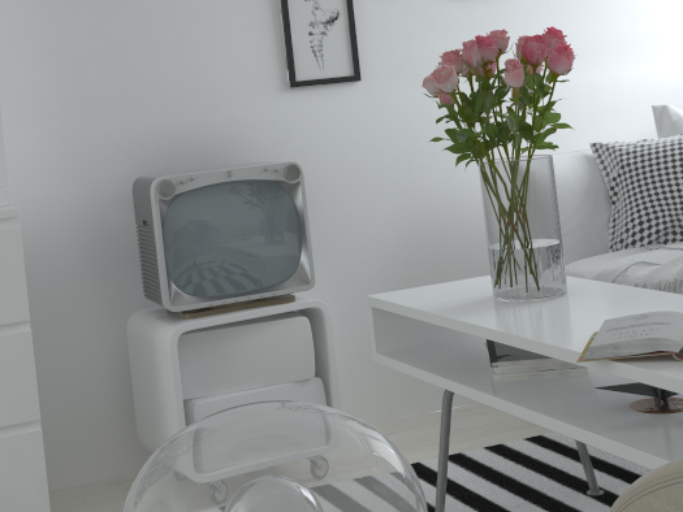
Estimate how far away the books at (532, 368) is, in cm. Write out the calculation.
Edges: (492, 371), (582, 365)
Real size: about 19.8 cm
Size in pixels = sqrt((582 - 492)^2 + (371 - 365)^2) = 90 px
Focal length: about 1150 px
Distance from the camera = focal length * real size / size in pixels = 1150 * 19.8 / 90 = 253.0 cm
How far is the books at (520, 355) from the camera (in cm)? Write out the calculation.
Edges: (486, 342), (566, 366)
Real size: about 18.0 cm
Size in pixels = sqrt((566 - 486)^2 + (366 - 342)^2) = 84 px
Distance from the camera = focal length * real size / size in pixels = 1150 * 18.0 / 84 = 246.4 cm
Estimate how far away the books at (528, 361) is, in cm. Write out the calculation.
Edges: (486, 342), (585, 369)
Real size: about 22.3 cm
Size in pixels = sqrt((585 - 486)^2 + (369 - 342)^2) = 103 px
Distance from the camera = focal length * real size / size in pixels = 1150 * 22.3 / 103 = 249.0 cm
